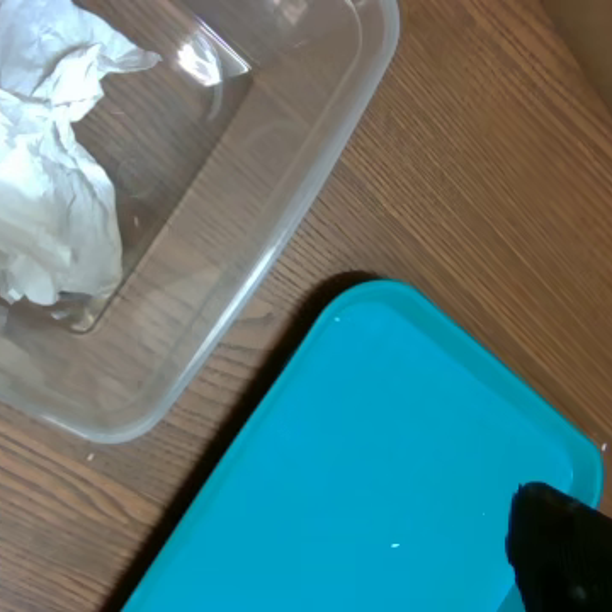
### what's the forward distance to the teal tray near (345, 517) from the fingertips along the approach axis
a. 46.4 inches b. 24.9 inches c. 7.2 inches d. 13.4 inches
c

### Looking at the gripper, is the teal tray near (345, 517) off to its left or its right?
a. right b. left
a

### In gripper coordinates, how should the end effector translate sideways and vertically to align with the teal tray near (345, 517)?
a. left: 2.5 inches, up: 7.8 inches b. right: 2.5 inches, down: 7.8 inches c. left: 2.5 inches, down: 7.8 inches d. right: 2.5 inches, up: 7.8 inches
b

